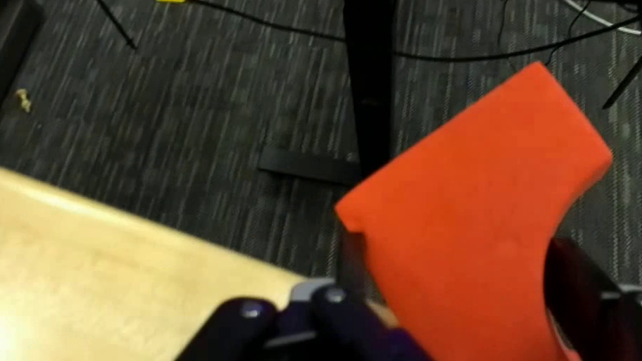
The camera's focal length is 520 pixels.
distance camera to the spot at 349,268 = 13.6 cm
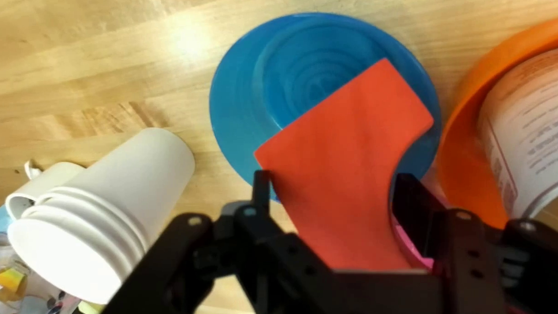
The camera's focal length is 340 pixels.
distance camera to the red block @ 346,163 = 14.1 cm
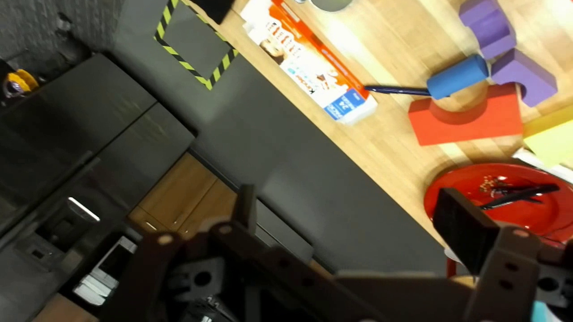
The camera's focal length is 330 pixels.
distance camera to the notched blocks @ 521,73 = 43.9 cm
